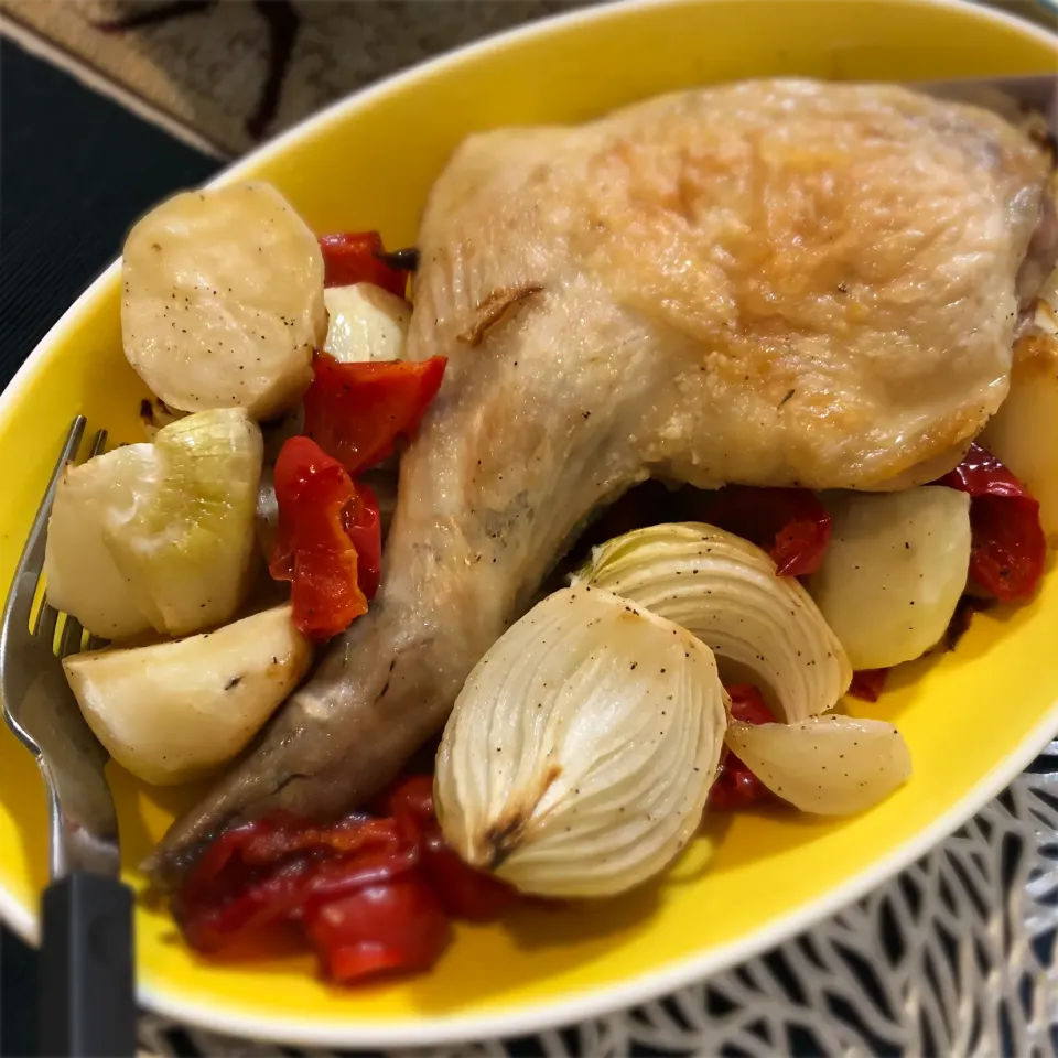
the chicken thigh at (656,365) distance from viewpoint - 339 mm
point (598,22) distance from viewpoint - 415 mm
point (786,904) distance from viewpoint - 309 mm
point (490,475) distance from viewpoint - 334 mm
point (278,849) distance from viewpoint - 316 mm
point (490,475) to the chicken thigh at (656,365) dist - 42 mm
